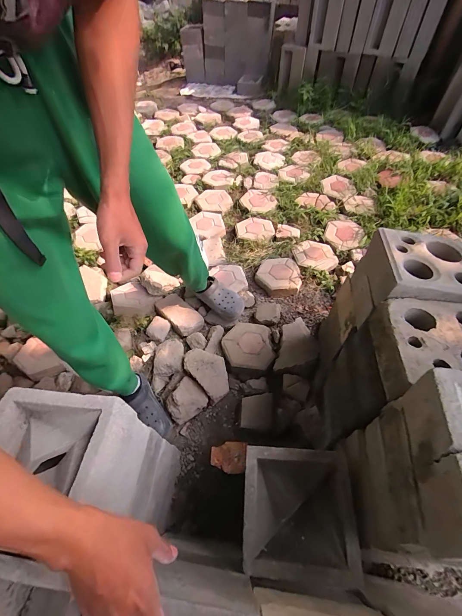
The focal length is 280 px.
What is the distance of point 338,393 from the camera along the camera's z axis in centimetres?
74.9

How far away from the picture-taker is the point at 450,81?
5.088ft

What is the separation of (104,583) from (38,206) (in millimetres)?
513

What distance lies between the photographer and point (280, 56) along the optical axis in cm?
219.7

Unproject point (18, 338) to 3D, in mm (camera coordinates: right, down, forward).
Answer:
(-857, 122, 1130)

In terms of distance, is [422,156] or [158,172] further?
[422,156]

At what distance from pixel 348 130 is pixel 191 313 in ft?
5.54

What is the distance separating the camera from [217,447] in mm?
858

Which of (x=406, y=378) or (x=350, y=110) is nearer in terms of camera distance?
(x=406, y=378)

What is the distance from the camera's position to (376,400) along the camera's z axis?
1.814 ft

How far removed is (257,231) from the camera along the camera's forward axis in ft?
4.67

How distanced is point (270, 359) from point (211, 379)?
0.716ft

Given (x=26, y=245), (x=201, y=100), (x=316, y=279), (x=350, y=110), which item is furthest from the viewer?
(x=201, y=100)

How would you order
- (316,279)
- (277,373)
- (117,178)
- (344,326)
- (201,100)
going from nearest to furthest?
(117,178), (344,326), (277,373), (316,279), (201,100)

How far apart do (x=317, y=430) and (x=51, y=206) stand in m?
0.87

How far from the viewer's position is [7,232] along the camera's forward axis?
423mm

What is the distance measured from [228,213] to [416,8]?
5.246 feet

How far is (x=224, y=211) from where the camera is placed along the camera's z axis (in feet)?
5.13

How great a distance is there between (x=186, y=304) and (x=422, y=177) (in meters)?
1.47

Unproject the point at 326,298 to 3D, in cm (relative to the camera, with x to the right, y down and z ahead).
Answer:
(41.0, -4.0, 120.0)

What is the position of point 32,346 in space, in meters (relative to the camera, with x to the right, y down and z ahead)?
(-0.763, 0.147, 1.081)

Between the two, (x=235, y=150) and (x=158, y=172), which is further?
(x=235, y=150)

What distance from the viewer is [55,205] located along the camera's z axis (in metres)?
0.48
